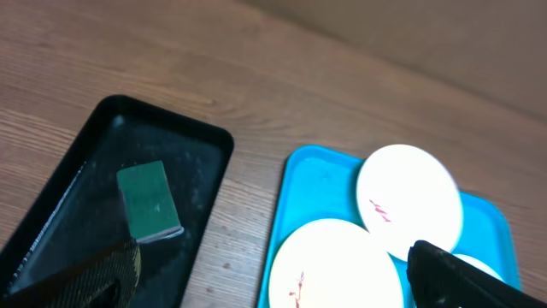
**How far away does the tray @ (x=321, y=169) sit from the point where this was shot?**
Somewhere near 44.7 cm.

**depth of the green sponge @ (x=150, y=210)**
It's roughly 33.2 cm from the lens.

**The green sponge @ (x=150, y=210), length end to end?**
I'd guess 9.5 cm.

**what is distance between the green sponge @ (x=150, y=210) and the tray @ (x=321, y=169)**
Somewhere around 25.5 cm.

